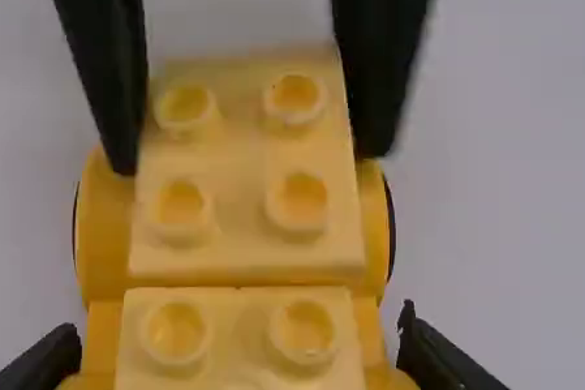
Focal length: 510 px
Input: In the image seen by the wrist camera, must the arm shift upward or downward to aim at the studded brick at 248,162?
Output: up
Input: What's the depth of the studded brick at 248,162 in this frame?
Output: approx. 7.6cm
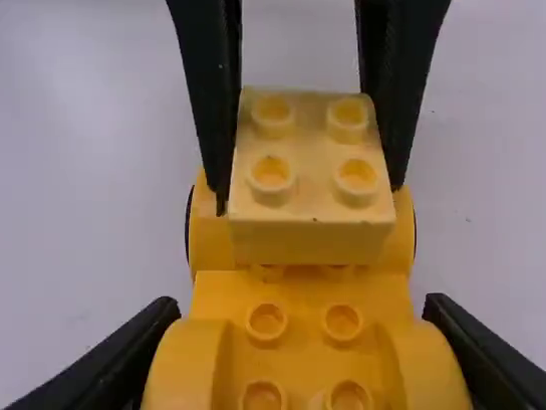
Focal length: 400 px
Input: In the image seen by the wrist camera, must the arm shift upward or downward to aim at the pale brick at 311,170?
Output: up
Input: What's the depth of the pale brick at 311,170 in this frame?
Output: approx. 8.3cm
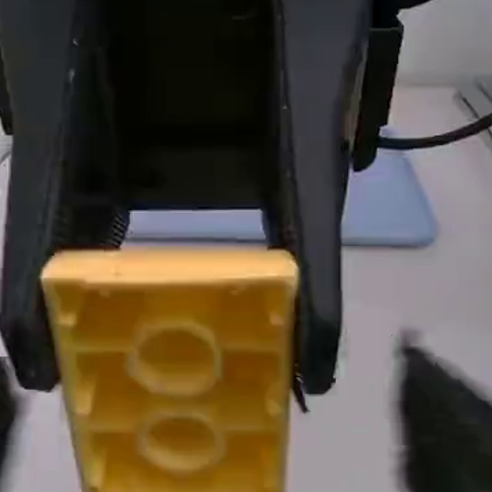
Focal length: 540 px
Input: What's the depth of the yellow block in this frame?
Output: approx. 7.0cm
